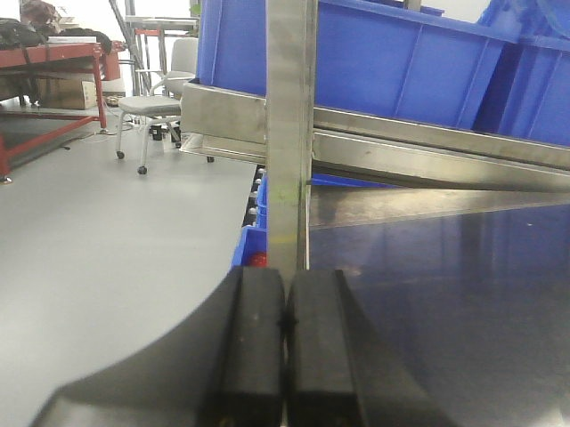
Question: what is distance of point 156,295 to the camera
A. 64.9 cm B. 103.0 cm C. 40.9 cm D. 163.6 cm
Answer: D.

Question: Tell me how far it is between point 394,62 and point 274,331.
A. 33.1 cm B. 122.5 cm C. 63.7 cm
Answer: C.

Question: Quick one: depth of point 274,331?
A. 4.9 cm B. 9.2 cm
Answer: B.

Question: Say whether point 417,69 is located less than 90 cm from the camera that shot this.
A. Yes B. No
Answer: A.

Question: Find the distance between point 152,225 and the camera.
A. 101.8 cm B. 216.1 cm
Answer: B.

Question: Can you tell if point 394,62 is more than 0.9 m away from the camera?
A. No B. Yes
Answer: A.

